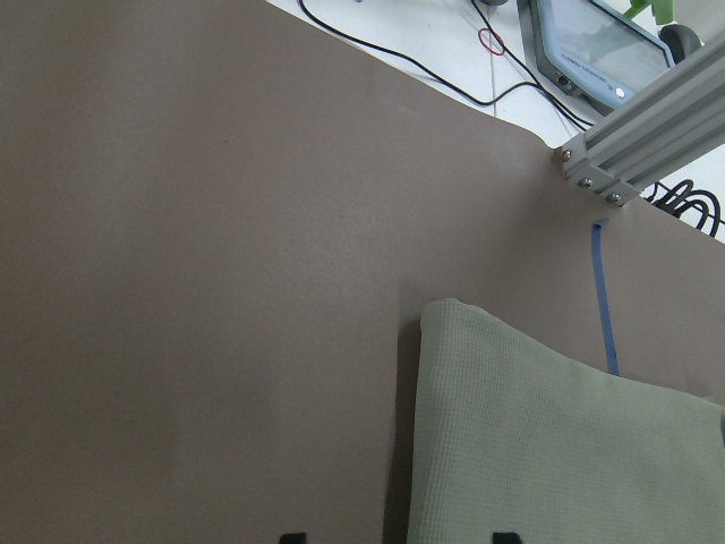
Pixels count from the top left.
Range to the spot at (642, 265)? about 16.5 inches
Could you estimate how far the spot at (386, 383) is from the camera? about 10.3 inches
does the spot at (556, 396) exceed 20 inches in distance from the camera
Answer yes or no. no
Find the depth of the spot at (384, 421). about 9.9 inches
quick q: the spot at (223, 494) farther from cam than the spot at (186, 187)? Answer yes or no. no
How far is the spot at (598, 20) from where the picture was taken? about 31.3 inches
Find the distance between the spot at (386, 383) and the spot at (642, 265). about 10.7 inches
